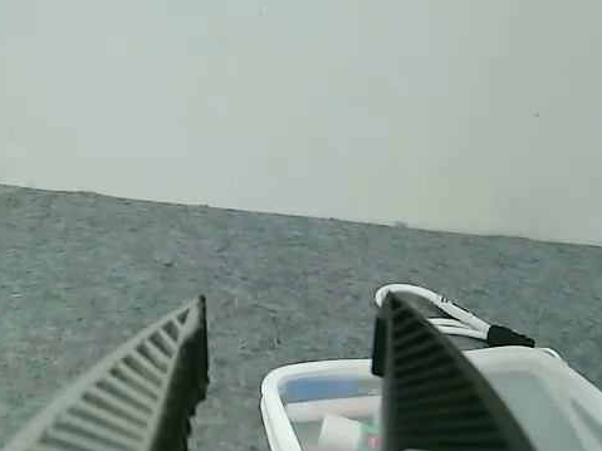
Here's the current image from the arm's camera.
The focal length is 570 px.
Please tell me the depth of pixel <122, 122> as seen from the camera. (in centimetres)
50.4

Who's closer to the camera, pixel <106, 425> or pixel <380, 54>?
pixel <106, 425>

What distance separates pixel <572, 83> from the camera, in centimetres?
54.8

